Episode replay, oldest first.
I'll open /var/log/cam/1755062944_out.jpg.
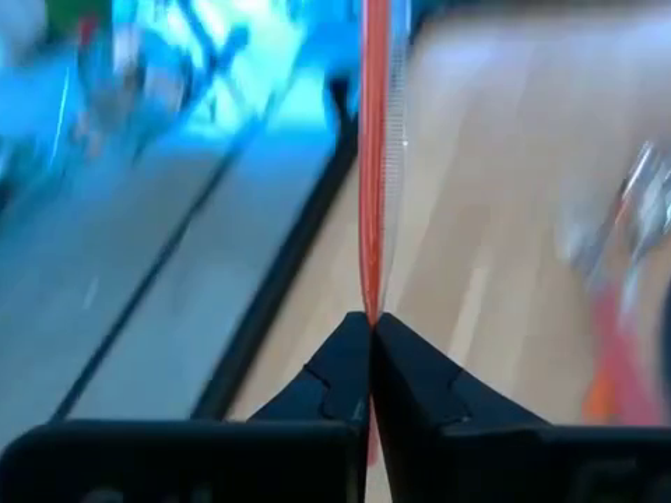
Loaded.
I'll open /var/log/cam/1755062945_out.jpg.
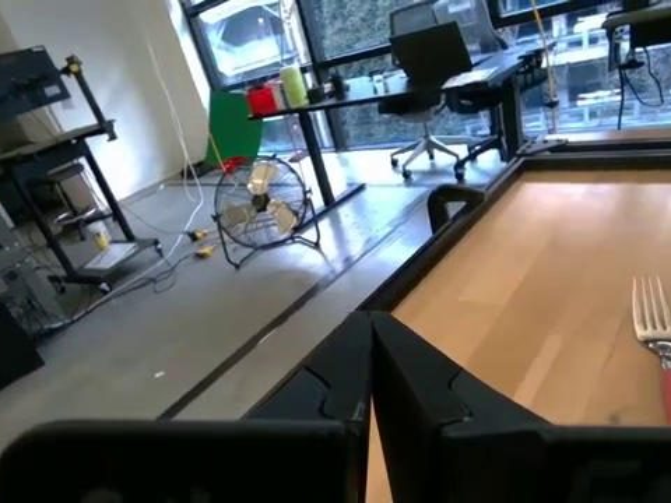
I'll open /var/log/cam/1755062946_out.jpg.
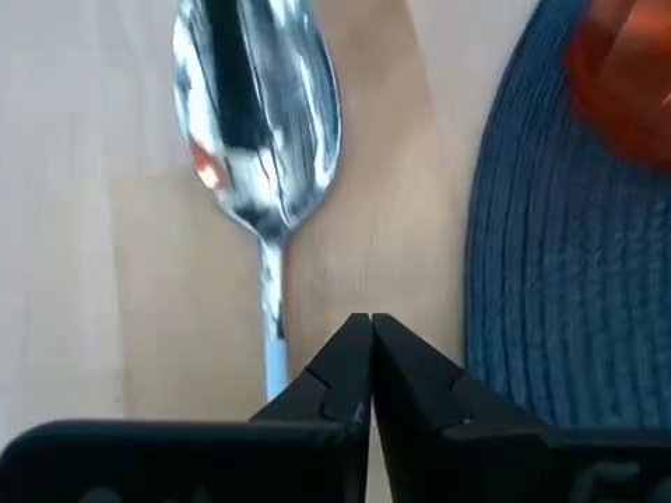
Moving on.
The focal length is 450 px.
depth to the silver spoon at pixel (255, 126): 12 cm.
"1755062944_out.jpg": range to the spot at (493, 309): 33 cm.
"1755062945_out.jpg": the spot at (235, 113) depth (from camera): 440 cm.
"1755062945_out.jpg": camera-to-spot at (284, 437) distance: 3 cm.
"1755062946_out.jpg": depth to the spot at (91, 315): 12 cm.
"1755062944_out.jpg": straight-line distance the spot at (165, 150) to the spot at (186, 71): 49 cm.
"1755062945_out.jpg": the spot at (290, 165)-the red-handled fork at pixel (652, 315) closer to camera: The red-handled fork at pixel (652, 315).
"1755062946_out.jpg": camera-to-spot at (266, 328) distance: 12 cm.
